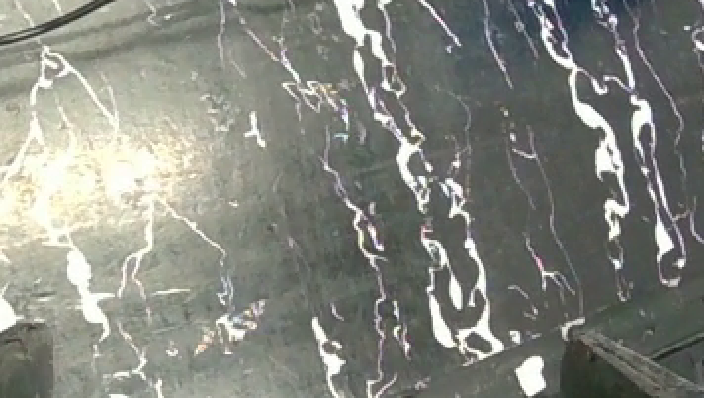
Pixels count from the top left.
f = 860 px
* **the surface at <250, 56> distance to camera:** 38.6 centimeters.
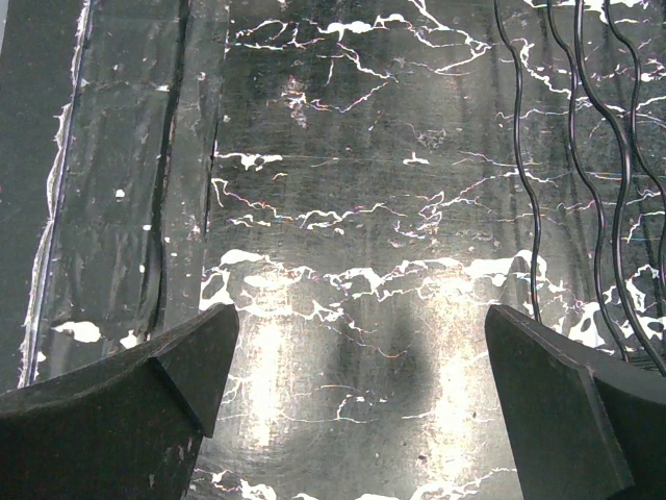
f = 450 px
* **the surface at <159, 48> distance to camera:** 32.2 centimeters.
